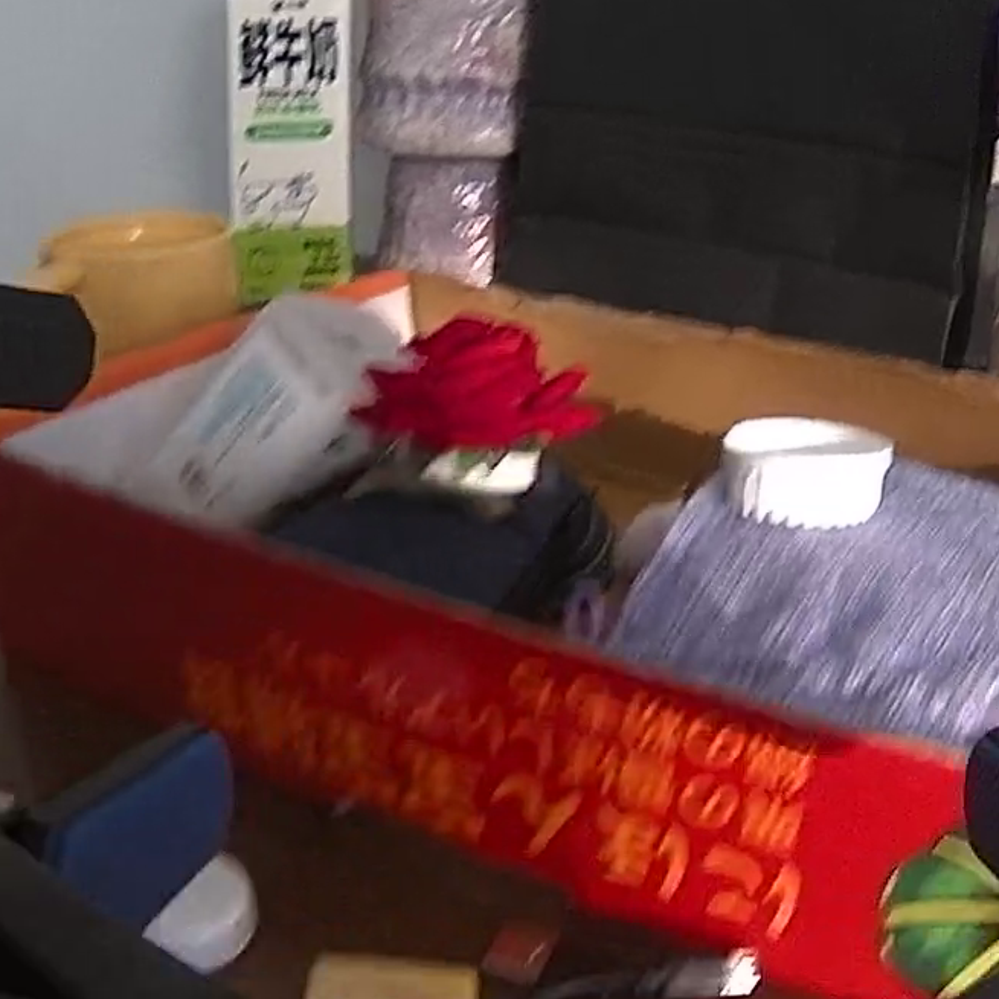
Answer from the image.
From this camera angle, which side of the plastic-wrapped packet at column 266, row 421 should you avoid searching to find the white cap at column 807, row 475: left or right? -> Left
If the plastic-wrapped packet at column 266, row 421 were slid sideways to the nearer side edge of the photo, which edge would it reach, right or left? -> Left
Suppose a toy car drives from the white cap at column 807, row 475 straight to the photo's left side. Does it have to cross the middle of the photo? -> Yes
